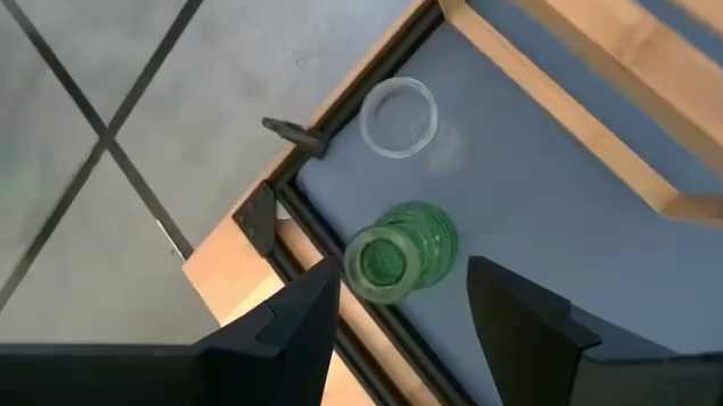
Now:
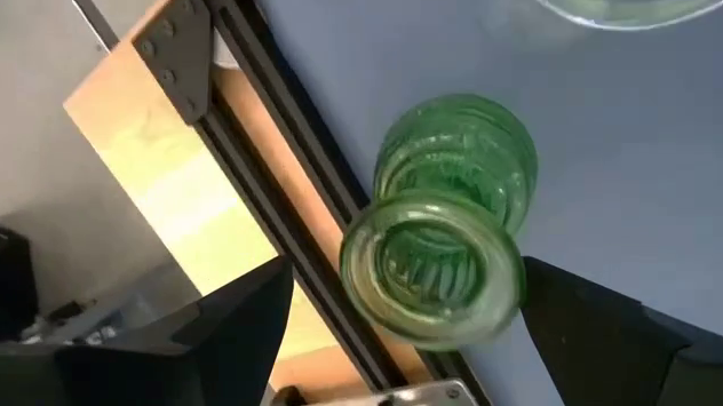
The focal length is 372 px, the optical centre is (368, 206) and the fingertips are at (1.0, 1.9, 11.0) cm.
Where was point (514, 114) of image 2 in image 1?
[442, 209]
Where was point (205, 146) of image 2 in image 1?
[271, 269]
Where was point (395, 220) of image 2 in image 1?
[365, 243]
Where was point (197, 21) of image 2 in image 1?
[267, 198]
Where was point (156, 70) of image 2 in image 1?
[245, 229]
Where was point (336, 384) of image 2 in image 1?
out of view
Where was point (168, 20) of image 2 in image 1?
[251, 201]
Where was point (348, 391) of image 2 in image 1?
out of view
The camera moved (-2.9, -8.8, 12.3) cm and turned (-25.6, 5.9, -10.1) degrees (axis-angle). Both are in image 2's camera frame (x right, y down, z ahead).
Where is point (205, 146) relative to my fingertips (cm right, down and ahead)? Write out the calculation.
In image 1: (271, 269)
Lens distortion: small
Without the rotation = (271, 269) rotated by (25.6, -5.9, 10.1) degrees = (229, 76)
Disparity in y = 76 - 146 = -70 px
Pixels from centre = 76 - 206 = -130 px
Depth = (focal length * move down - pixels from centre * move ahead) / disparity = (372 * (-8.8) - (-130) * 12.3) / (-70) = (-3273.6 - (-1599)) / (-70) = -1674.6 / (-70) = 23.9 cm
Right of the camera = (x - centre x) * depth / focal length = (205 - 368) * 23.9 / 372 = -10.5 cm
Down from the camera = (y - centre y) * depth / focal length = (146 - 206) * 23.9 / 372 = -3.9 cm
From the fingertips = (right, down, depth) - fingertips = (-10.5, -3.9, 23.9) - (1.0, 1.9, 11.0) = (-11.5, -5.8, 12.9) cm
If I closed now, would that point be between the fingertips? no
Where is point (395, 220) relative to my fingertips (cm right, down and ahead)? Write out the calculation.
In image 1: (365, 243)
Lens distortion: small
Without the rotation = (365, 243) rotated by (25.6, -5.9, 10.1) degrees = (333, 67)
Disparity in y = 67 - 220 = -153 px
Pixels from centre = 67 - 206 = -139 px
Depth = (focal length * move down - pixels from centre * move ahead) / disparity = (372 * (-8.8) - (-139) * 12.3) / (-153) = (-3273.6 - (-1709.7)) / (-153) = -1563.9 / (-153) = 10.2 cm
Right of the camera = (x - centre x) * depth / focal length = (395 - 368) * 10.2 / 372 = 0.7 cm
Down from the camera = (y - centre y) * depth / focal length = (220 - 206) * 10.2 / 372 = 0.4 cm
From the fingertips = (right, down, depth) - fingertips = (0.7, 0.4, 10.2) - (1.0, 1.9, 11.0) = (-0.3, -1.5, -0.8) cm
If I closed now, would that point be between the fingertips? maybe
